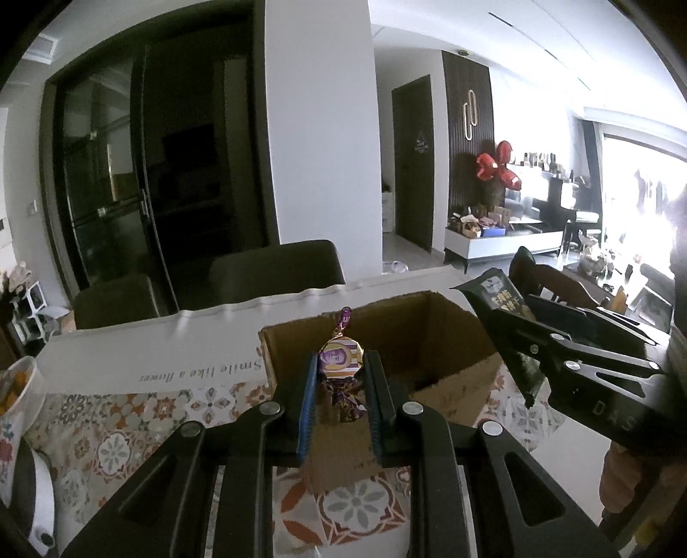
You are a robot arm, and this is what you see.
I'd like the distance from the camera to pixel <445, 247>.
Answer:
Roughly 258.9 cm
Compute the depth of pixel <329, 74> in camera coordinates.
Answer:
Roughly 102.9 cm
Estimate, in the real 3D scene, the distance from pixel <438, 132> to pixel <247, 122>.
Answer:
Roughly 198.5 cm
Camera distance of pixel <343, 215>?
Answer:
Roughly 141.1 cm
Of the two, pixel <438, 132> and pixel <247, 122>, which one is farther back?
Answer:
Pixel <438, 132>
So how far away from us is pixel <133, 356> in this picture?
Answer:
Roughly 45.4 cm
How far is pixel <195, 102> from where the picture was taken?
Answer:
Roughly 102.3 cm
